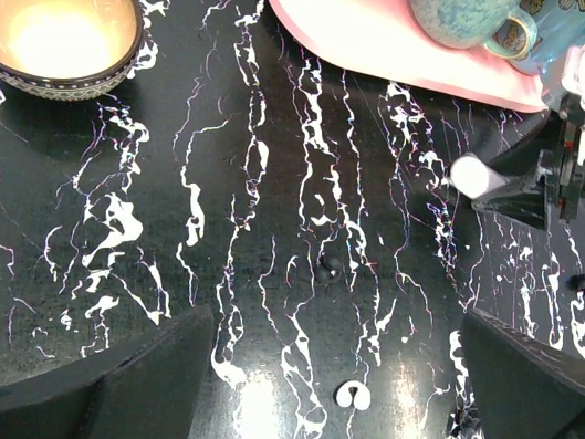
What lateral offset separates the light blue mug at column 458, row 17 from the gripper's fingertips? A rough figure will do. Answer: 11 centimetres right
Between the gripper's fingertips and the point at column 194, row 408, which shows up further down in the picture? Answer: the point at column 194, row 408
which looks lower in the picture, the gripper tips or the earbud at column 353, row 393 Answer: the earbud at column 353, row 393
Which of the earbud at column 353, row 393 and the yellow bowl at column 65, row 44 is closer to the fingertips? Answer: the earbud
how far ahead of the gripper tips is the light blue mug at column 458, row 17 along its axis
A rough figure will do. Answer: 36 centimetres
